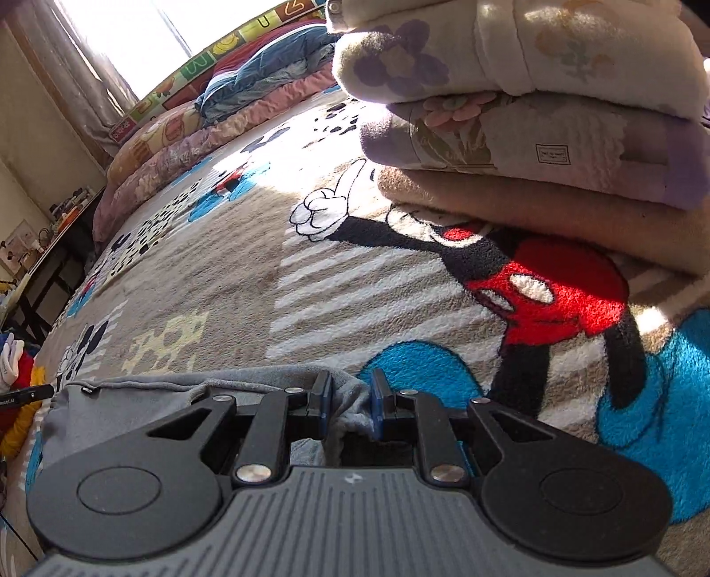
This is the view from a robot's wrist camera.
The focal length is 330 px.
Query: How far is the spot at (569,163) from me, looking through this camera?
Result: About 11.9 cm.
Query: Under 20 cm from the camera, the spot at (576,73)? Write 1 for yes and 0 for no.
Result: 1
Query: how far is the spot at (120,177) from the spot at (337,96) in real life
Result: About 101.4 cm.
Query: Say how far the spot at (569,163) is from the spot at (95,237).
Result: About 165.5 cm.
